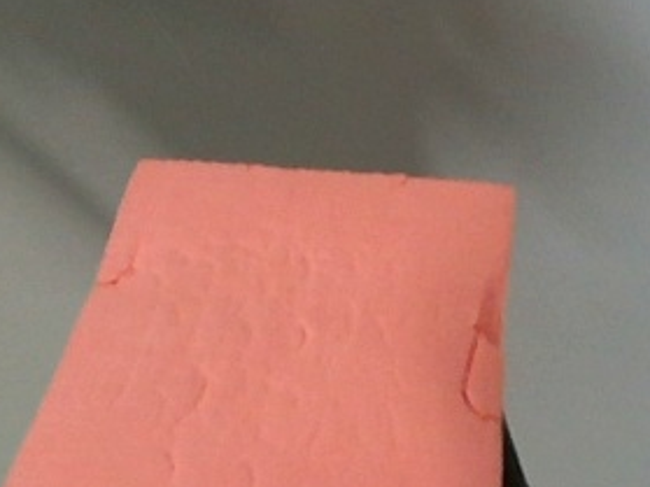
The photo places pixel x=483, y=439 at a depth of 111 mm.
As the crow flies, pixel x=425, y=113 to pixel x=483, y=439 is 114 mm.
Between pixel x=425, y=113 and pixel x=10, y=129, the lens is nearest to pixel x=425, y=113.
The depth of pixel x=129, y=101 is 235 mm.
In this image, the depth of pixel x=150, y=1 is roughly 218 mm.
The z-distance from the camera to pixel x=199, y=57 is 222 mm.
In camera coordinates, pixel x=31, y=43 has a depth of 235 mm.
